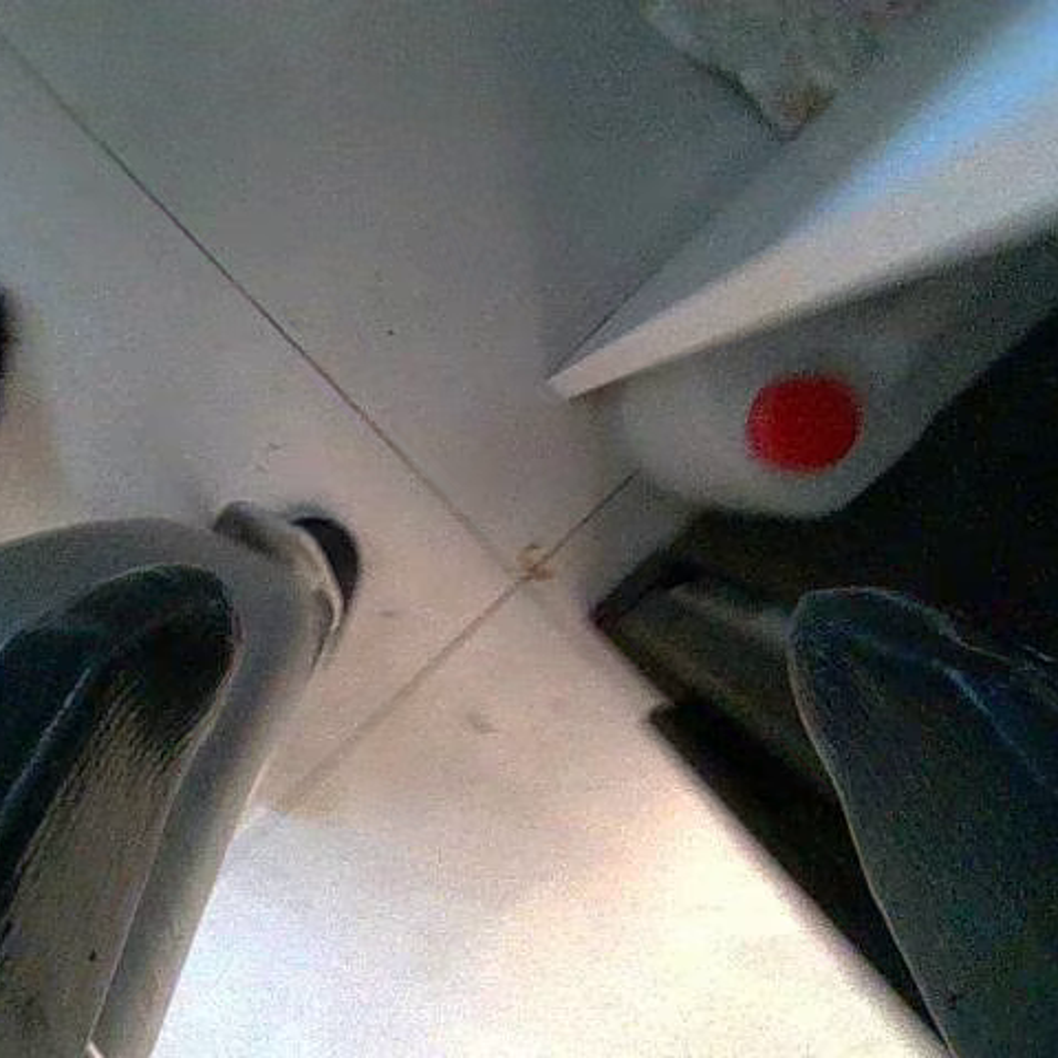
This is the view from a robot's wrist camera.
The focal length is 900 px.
Is the red cap seen at (803,417) more than 90mm wide, edge to edge? True or false? -> false
What's the camera's distance to the red cap seen at (803,417) (millimetres)? -> around 382mm
